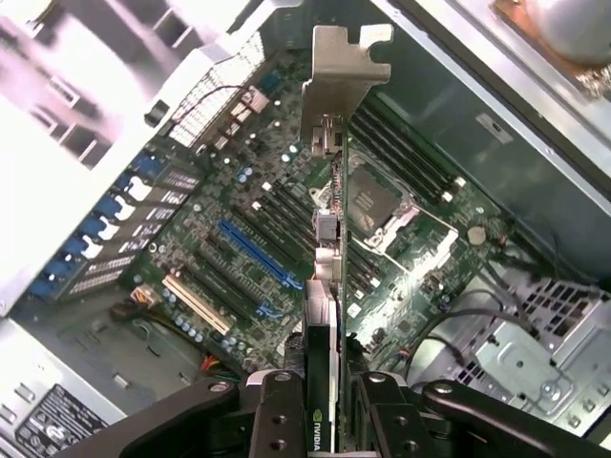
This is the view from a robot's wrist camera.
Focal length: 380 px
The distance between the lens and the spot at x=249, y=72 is 13.7 inches.
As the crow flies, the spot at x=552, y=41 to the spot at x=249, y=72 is 13.4 inches.
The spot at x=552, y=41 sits 16.4 inches from the camera.
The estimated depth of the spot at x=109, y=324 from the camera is 13.1 inches.
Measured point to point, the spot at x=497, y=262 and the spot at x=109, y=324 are 15.6 inches apart.
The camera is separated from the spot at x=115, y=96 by 16.2 inches.
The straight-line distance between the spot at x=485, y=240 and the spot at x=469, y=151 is 4.3 inches.
